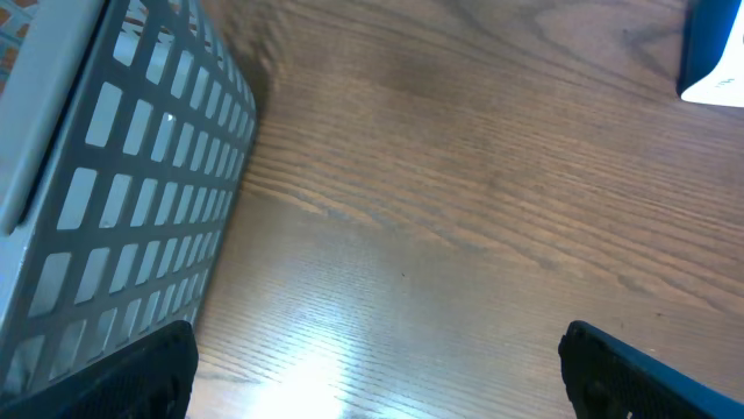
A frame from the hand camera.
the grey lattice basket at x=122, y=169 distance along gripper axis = 9.9 cm
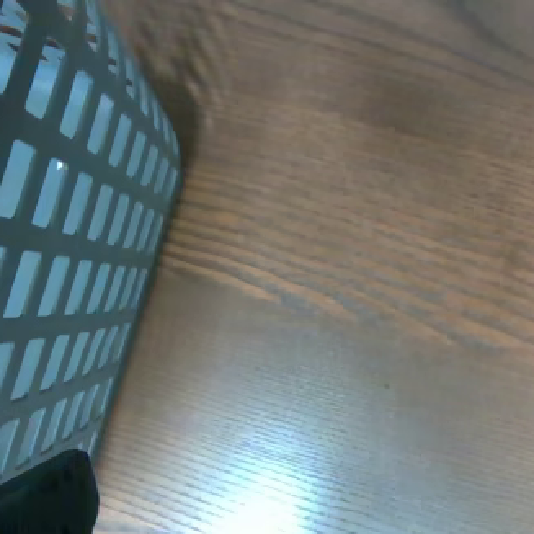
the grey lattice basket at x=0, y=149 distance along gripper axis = 10.3 cm
